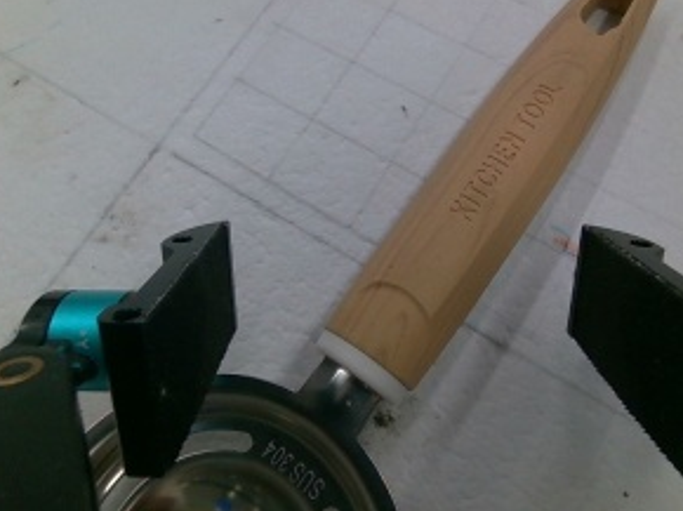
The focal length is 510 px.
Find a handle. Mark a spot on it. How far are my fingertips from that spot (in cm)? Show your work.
Where the fingertips would meet: pixel (397, 264), depth ≈ 11.4 cm
Handle: pixel (491, 189), depth ≈ 10.2 cm
Ahead = object depth − fingertip depth = 10.2 − 11.4 = -1.2 cm
Right of the fingertips ≈ 1.8 cm
Down from the fingertips ≈ -1.6 cm
Distance = √(ahead² + right² + down²) = √((-1.2)² + 1.8² + (-1.6)²) = 2.7 cm
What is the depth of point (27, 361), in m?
0.061
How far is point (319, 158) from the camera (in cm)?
12.7
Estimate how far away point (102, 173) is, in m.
0.129
